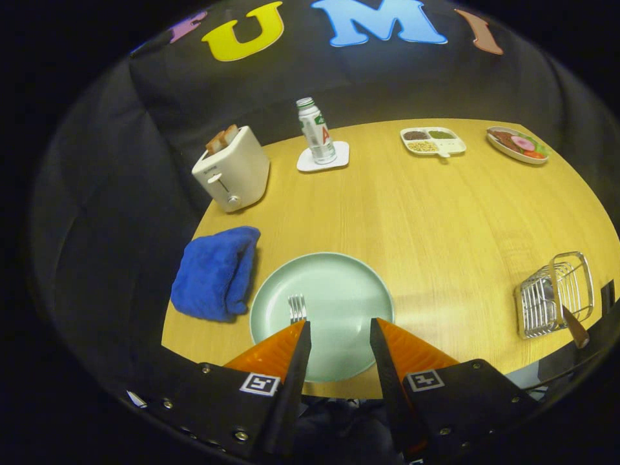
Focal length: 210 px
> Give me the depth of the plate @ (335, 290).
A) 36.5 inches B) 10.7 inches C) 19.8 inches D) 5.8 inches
B)
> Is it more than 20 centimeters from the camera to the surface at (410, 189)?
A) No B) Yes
B)
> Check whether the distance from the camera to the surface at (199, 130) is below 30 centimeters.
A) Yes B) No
B)
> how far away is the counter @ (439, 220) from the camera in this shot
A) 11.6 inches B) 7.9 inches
A)
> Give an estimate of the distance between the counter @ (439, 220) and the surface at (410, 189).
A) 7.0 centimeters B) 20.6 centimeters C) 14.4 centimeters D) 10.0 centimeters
D)
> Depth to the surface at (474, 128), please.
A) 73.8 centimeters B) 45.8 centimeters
B)
